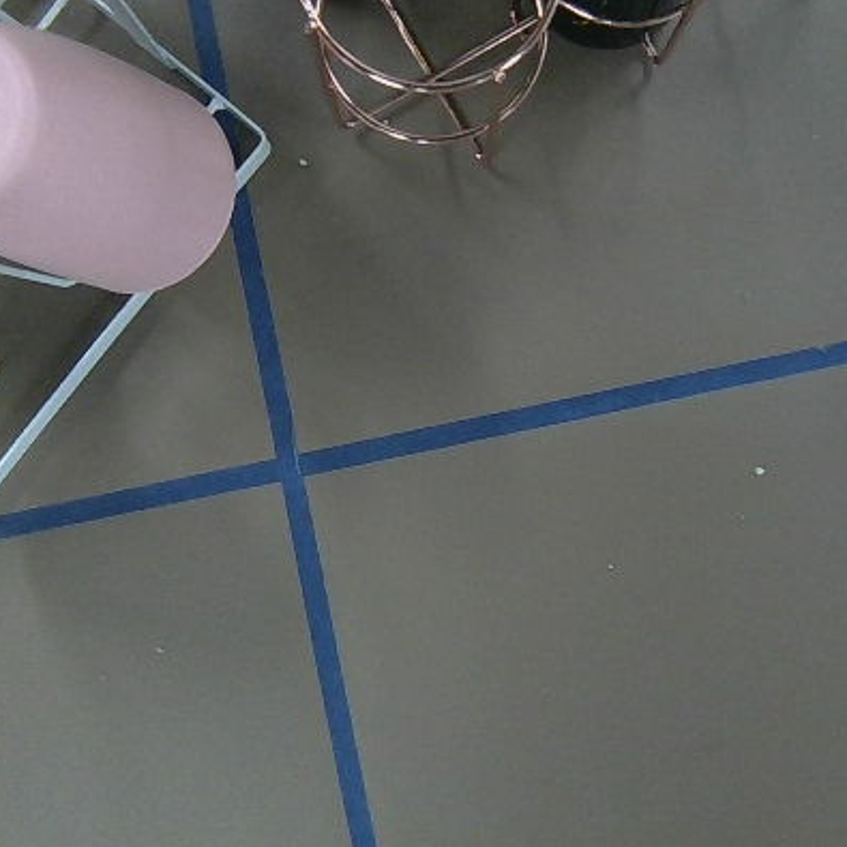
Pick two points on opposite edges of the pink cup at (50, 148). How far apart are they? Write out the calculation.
Actual size ≈ 6.5 cm
Edges: (5, 255), (93, 50)
Size in pixels = √((93 - 5)² + (255 - 50)²) = 223 px
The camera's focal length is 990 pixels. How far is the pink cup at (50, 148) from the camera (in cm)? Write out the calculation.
Distance = focal length · actual size / size in pixels = 990 · 6.5 / 223 = 28.9 cm
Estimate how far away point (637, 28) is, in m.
0.409
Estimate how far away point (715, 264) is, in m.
0.430
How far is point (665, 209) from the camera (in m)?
0.431
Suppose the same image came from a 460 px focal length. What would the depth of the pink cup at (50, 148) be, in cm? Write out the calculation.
Distance = focal length · actual size / size in pixels = 460 · 6.5 / 223 = 13.4 cm
